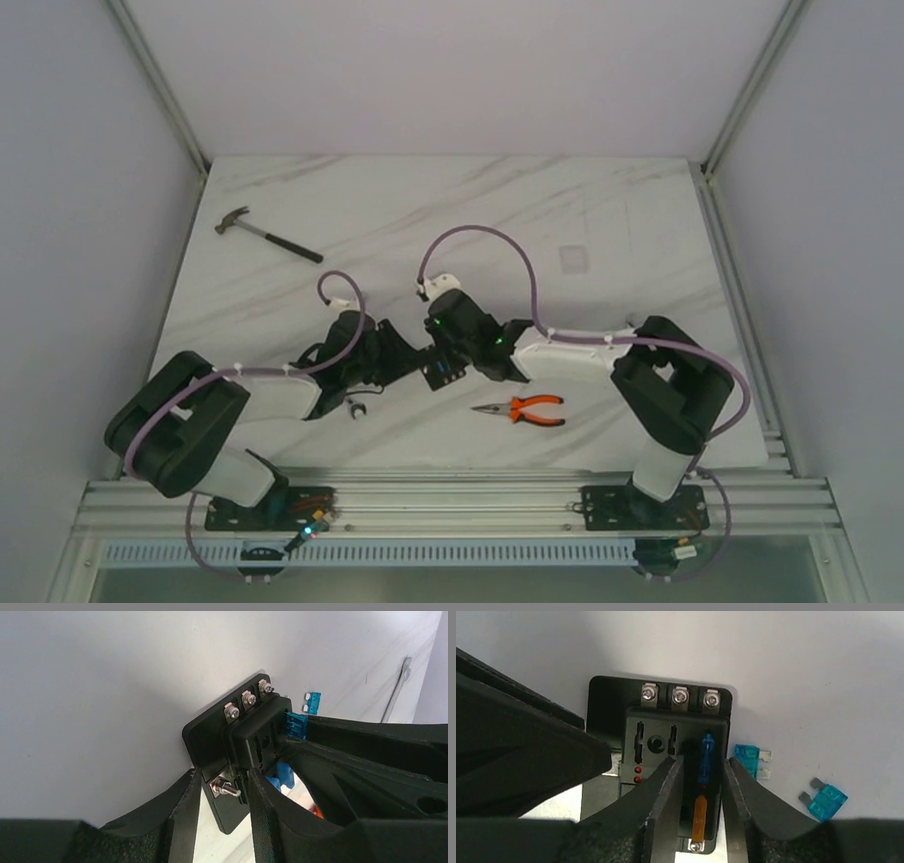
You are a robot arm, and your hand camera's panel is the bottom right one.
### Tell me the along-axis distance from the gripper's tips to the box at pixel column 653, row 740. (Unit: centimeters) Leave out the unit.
0.8

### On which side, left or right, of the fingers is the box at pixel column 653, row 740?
left

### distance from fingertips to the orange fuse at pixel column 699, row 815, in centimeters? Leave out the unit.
2.3

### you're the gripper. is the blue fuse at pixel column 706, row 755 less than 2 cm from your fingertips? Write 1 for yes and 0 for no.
1

